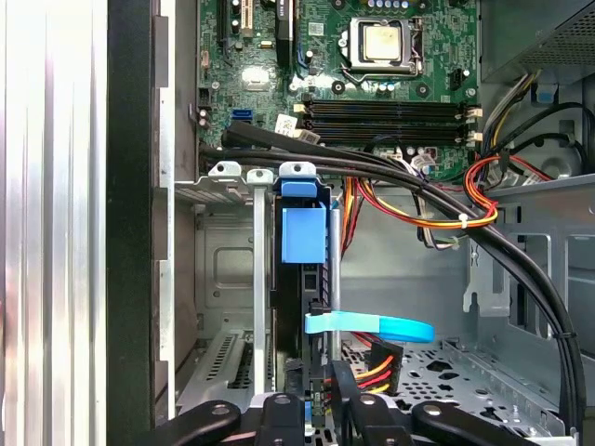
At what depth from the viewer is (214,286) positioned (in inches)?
12.84

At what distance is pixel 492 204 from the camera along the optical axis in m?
0.26

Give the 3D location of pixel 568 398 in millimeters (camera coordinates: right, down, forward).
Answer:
(147, 93, 197)

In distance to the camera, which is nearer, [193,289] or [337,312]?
[337,312]

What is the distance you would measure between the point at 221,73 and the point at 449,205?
0.21m

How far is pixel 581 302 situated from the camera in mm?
269

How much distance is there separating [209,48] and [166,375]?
0.27m

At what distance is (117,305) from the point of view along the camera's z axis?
0.15 m

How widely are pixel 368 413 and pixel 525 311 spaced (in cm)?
29.3

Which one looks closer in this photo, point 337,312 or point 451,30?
point 337,312

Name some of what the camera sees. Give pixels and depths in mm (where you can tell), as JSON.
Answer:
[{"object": "flat blue data cable", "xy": [372, 325]}, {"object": "disk", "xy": [299, 280], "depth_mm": 180}]

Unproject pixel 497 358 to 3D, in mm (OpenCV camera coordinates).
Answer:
(165, 108, 300)

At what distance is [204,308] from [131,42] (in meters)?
0.23

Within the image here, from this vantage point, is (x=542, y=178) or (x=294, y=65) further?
(x=294, y=65)

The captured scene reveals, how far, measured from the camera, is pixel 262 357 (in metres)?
0.18

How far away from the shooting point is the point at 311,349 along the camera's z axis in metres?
0.18

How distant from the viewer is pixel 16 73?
0.32 meters

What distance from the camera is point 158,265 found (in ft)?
0.53
